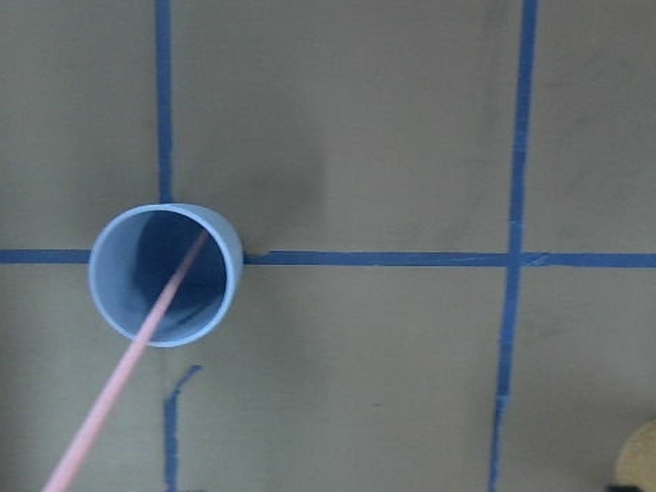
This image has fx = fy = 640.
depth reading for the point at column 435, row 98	0.435 metres.
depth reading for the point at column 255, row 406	0.472 metres.
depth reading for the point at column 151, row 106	0.443 metres.
